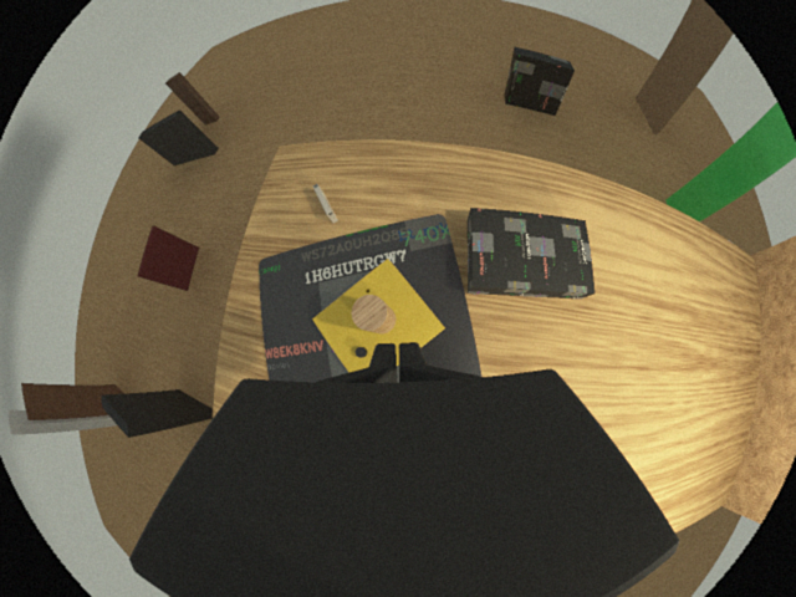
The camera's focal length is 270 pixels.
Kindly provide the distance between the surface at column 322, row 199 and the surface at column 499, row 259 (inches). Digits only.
9.3
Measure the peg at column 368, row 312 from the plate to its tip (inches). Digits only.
2.5
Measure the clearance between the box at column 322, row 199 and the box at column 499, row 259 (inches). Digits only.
6.8
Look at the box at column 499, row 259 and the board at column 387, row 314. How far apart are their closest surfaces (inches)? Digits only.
1.9
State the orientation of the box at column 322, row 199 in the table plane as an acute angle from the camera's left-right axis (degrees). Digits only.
61
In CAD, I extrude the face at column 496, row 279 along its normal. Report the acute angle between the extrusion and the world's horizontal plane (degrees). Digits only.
90
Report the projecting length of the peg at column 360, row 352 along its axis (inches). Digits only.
0.3
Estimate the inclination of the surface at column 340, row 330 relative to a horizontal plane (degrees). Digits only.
0
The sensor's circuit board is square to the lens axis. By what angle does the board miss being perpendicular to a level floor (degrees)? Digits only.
78
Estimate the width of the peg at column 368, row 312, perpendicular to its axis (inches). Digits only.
1.3
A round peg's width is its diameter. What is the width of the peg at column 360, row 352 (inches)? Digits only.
0.5
